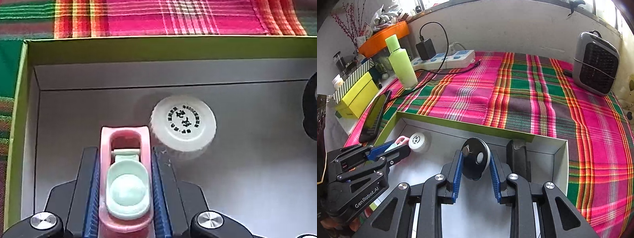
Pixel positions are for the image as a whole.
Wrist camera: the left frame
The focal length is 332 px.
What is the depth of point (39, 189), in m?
0.13
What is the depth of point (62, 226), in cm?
7.9
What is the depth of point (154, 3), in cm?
19.7
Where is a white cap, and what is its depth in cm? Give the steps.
Position in the image: (184, 121)
Edge pixels: (159, 101), (208, 145)
Span in the image = √((208 − 159)² + (145 − 101)²) = 66 px
Actual span ≈ 2.6 cm
Distance = focal length × actual span ÷ span in the image = 332 × 2.6 ÷ 66 = 13.1 cm
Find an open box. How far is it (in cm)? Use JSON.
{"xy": [231, 48], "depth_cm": 14.0}
